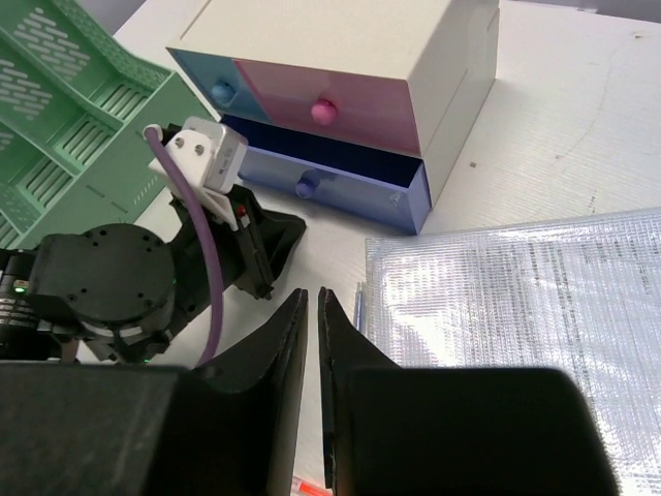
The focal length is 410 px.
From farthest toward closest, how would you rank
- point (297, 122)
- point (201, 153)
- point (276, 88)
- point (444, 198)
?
point (444, 198) > point (297, 122) > point (276, 88) > point (201, 153)

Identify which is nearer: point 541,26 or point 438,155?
point 438,155

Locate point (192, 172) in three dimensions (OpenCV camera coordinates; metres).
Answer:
(-0.088, -0.052, 0.257)

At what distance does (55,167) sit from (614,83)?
71.4 cm

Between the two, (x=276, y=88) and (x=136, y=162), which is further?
(x=136, y=162)

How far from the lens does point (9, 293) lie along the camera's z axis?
242 millimetres

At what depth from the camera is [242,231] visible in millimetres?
299

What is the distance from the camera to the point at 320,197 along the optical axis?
410 millimetres

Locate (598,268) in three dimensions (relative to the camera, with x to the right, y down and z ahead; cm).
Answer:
(20.9, 1.1, 31.2)

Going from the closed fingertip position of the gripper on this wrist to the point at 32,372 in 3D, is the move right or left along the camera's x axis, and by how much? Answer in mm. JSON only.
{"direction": "left", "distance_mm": 19}

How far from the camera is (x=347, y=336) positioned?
3.77 inches

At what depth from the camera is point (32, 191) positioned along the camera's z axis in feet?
1.93

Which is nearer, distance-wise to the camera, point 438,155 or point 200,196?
point 200,196

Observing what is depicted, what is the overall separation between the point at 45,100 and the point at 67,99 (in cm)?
2.8

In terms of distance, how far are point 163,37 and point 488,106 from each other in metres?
0.56

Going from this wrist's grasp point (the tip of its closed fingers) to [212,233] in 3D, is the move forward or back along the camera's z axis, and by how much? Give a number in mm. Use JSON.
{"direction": "forward", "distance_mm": 153}

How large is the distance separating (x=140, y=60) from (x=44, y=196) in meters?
0.25

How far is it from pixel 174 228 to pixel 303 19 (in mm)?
281

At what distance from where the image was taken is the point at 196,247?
0.976ft

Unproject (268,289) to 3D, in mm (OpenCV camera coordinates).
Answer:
(-55, 31, 354)

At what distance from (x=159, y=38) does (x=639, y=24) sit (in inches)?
26.46

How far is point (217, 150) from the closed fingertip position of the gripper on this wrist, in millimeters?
154

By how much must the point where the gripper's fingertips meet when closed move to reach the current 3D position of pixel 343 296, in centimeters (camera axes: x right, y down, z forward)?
(1.8, 2.2, 22.2)

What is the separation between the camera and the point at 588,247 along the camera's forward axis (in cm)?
32.1

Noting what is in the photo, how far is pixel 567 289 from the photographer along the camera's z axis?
313 millimetres

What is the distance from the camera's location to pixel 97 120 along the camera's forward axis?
612 millimetres

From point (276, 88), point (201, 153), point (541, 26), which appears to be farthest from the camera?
point (541, 26)
